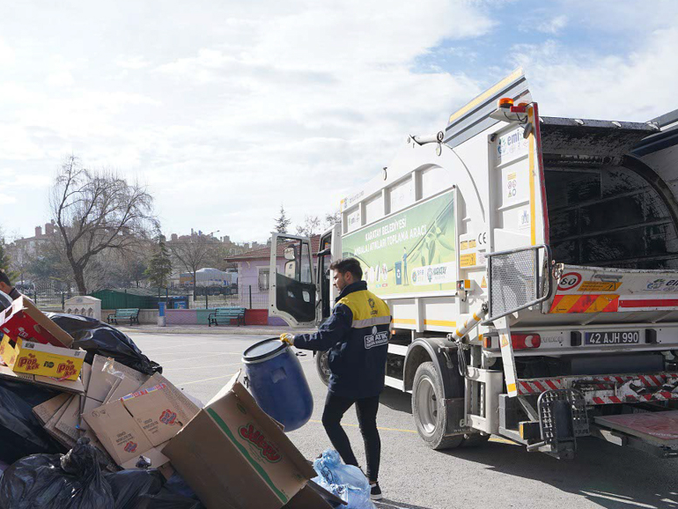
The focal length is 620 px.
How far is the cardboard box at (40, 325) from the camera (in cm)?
298.2
